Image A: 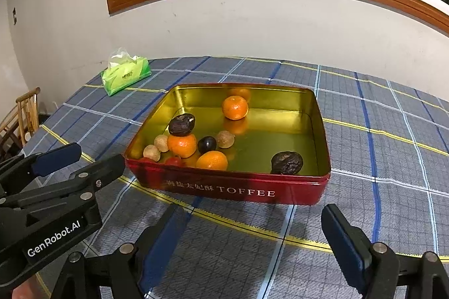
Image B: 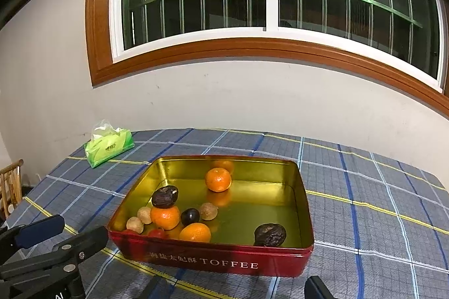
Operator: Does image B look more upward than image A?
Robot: yes
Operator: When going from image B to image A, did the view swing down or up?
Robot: down
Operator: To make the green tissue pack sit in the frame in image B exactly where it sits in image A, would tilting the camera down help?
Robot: yes
